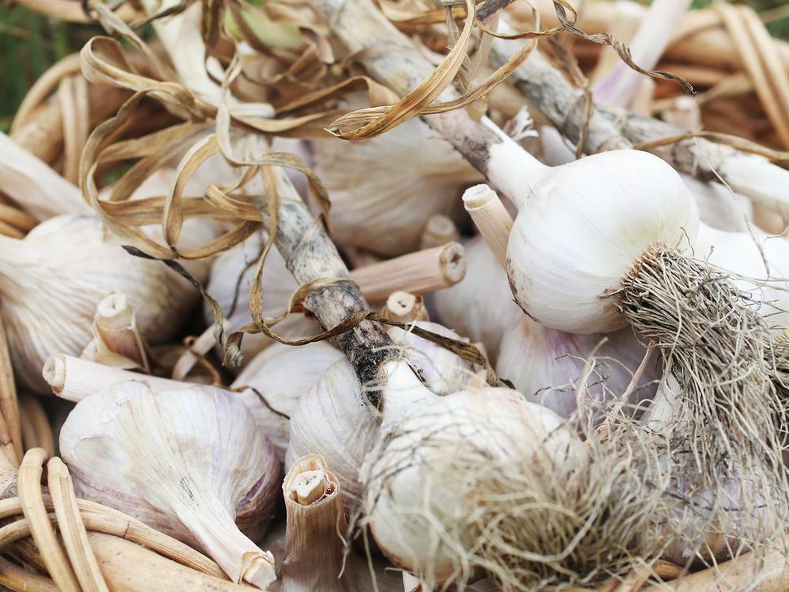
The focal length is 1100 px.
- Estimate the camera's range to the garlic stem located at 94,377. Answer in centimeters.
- 30.8 centimetres.
